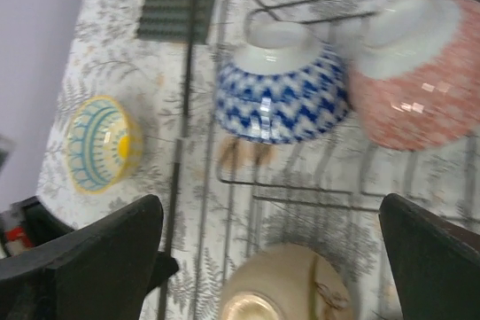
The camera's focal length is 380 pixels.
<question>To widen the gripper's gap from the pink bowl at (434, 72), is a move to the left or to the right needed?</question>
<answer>left</answer>
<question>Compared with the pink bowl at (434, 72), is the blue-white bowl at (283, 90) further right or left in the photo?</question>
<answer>left</answer>
